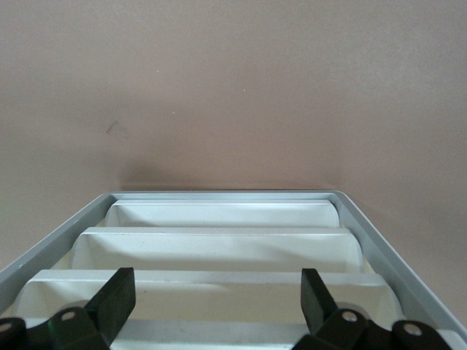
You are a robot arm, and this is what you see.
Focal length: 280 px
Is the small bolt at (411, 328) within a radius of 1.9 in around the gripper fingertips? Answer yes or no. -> no
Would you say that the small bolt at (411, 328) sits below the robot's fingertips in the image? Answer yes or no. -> yes
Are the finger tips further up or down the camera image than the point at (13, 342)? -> up
